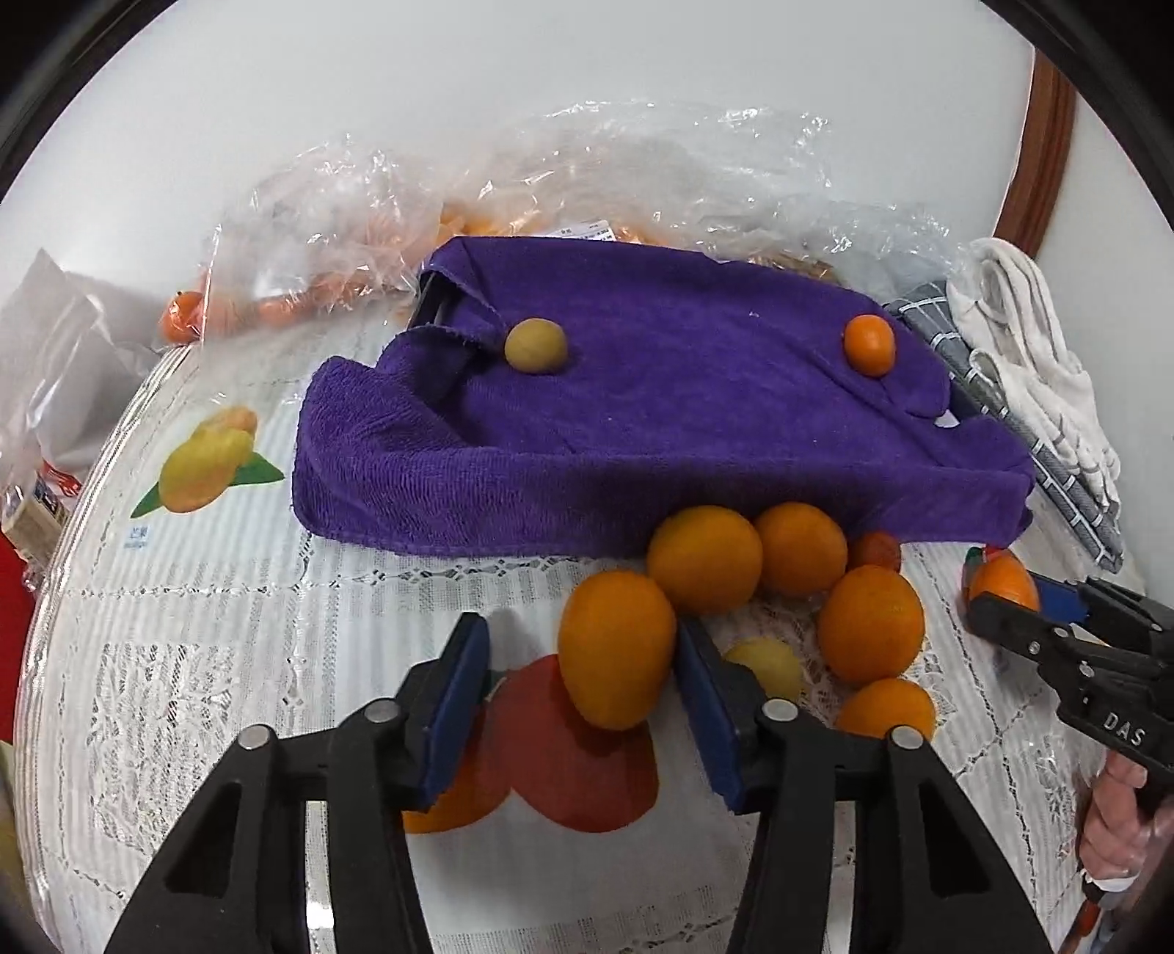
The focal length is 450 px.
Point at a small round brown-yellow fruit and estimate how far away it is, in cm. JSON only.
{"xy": [536, 346], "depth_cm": 18.7}
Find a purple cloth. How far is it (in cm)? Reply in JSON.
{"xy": [706, 382], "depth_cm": 21.3}
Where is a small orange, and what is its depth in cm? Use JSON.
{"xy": [870, 343], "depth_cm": 23.4}
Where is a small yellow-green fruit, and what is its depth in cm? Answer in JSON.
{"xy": [776, 667], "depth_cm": 10.9}
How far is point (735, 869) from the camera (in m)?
0.09
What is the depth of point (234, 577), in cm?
12.4
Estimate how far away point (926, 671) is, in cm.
12.7
